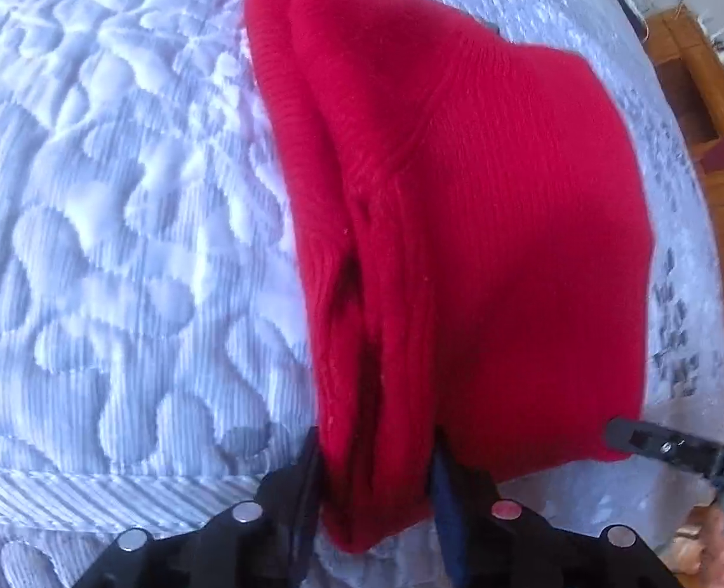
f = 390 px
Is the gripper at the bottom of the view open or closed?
The gripper at the bottom appears to be open, with its two fingers apart.
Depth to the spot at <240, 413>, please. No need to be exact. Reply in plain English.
The spot at <240, 413> sits about 10 cm away.
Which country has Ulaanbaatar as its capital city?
Ulaanbaatar is the capital city of Mongolia.
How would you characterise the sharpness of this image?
Somewhat soft and slightly blurry.
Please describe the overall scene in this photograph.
A red ribbed knit garment lies folded on a pale quilted cover with a curving stitched pattern. Black gripper parts with round metallic fasteners reach in from the bottom edge, and another dark gripper part is at the lower right. A small area of brown, wood-like surface is visible at the upper right.
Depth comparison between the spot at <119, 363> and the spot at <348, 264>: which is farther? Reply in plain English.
The spot at <348, 264> is more distant.
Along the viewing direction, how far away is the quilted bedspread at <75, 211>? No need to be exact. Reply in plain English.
Close to 8 cm.
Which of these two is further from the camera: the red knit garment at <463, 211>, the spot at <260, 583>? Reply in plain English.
The farther one is the red knit garment at <463, 211>.
